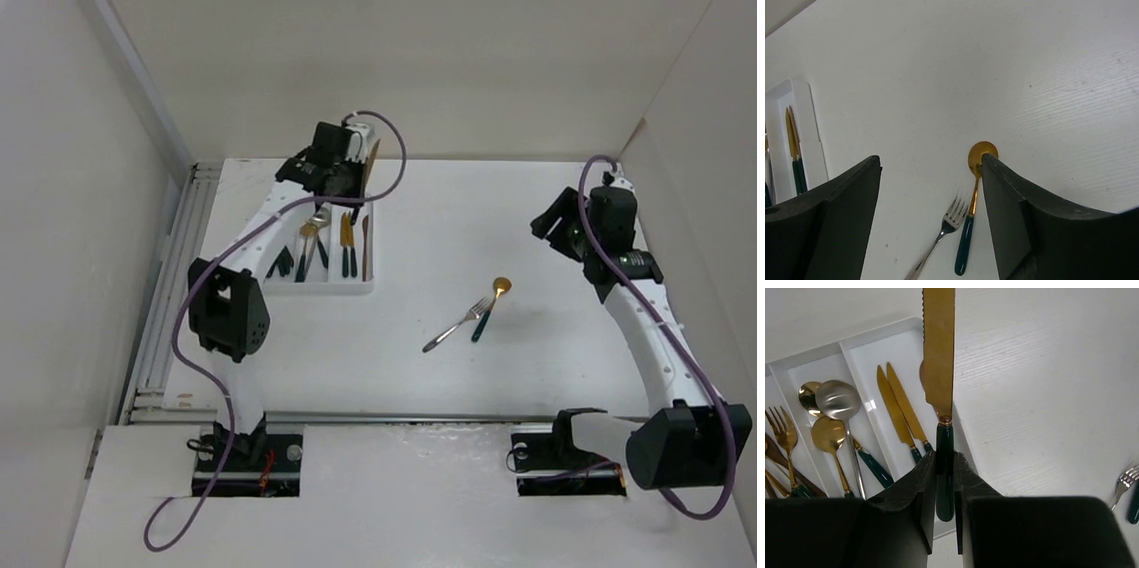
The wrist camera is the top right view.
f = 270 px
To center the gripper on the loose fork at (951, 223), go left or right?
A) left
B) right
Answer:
B)
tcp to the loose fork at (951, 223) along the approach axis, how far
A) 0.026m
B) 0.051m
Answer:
B)
